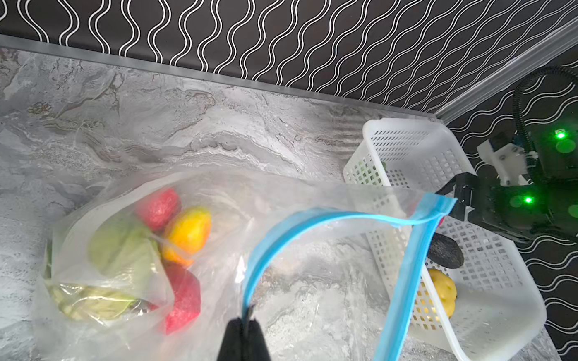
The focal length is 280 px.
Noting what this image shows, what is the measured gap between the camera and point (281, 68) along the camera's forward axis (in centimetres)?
56.2

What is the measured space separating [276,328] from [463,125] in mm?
809

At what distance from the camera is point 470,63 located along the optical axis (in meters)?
0.740

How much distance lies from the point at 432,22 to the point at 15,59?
70.0 cm

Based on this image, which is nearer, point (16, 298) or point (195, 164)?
point (16, 298)

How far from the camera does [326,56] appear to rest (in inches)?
22.63

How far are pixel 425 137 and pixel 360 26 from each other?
0.816 feet

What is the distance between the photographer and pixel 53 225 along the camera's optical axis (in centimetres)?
27.0

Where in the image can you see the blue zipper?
[399,290]

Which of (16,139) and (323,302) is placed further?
(323,302)

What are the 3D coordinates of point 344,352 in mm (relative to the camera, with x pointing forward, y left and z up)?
(409, -73, -227)

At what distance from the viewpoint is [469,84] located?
832 millimetres

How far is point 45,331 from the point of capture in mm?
237

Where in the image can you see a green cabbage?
[120, 249]

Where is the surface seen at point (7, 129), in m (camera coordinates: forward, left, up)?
(0.278, 0.331, 0.056)

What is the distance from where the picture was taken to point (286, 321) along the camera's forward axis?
379 millimetres

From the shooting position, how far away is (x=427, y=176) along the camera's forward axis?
633 mm

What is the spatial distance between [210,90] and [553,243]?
2.721 feet

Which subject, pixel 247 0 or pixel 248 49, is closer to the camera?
pixel 247 0
